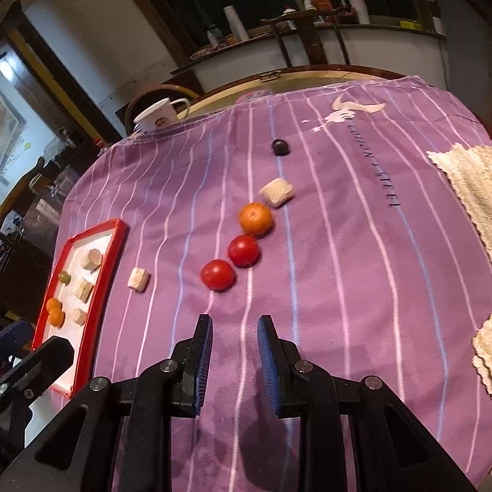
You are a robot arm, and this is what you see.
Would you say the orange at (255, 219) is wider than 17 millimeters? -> yes
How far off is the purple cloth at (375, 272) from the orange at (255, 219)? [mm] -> ~130 millimeters
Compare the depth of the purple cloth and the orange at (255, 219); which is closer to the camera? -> the purple cloth
